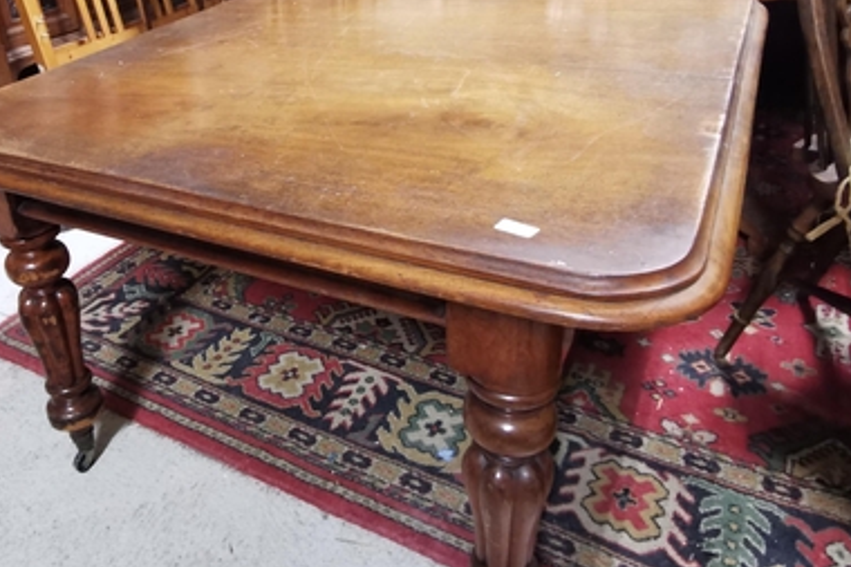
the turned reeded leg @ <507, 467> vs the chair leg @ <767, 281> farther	chair leg
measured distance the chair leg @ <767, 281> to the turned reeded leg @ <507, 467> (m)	0.9
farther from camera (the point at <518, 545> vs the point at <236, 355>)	point at <236, 355>
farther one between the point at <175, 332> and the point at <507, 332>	point at <175, 332>
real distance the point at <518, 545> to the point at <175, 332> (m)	1.1
